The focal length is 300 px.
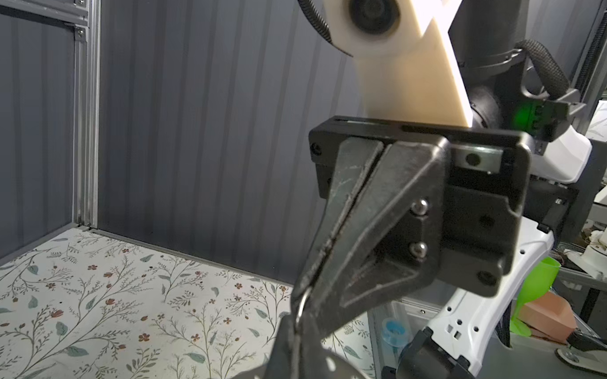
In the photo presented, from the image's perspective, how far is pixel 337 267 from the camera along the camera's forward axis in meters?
0.111

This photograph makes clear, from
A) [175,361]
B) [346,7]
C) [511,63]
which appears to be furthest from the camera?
[175,361]

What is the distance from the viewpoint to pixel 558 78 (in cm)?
20.1

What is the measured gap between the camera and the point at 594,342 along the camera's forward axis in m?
0.667

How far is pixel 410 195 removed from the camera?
0.120 metres

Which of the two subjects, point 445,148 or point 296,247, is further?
point 296,247

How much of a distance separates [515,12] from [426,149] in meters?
0.109

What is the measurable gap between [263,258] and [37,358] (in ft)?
1.412

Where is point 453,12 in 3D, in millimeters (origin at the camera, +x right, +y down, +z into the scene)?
(60, -66, 115)

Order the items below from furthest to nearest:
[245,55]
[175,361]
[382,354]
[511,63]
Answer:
[245,55], [382,354], [175,361], [511,63]

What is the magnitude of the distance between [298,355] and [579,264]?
4.526 feet

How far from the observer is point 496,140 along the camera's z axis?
0.129 meters

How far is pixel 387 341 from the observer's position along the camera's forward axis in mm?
603

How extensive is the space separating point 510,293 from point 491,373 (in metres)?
0.284

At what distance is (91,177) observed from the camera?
729mm

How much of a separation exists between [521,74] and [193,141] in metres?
0.633

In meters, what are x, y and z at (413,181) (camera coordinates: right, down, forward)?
(0.043, -0.004, 0.120)

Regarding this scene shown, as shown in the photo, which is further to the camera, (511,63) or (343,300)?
(511,63)

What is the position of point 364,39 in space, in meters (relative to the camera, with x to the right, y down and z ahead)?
(0.023, -0.053, 0.109)

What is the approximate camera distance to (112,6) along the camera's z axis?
0.613 meters

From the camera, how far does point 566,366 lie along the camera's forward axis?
657 mm

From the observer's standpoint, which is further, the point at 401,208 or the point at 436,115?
the point at 436,115

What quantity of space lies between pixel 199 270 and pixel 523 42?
2.161ft
